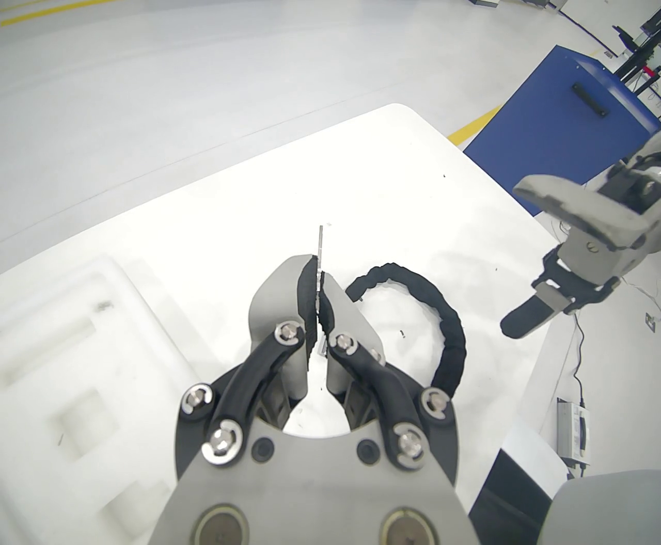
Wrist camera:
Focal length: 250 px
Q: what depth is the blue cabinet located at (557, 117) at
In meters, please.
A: 0.75 m
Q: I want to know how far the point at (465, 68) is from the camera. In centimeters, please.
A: 240 cm
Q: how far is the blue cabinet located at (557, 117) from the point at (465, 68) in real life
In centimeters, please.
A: 243 cm
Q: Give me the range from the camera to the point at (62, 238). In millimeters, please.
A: 902 mm
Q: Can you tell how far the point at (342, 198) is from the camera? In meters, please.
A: 0.45 m
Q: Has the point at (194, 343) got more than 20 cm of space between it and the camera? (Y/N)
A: Y
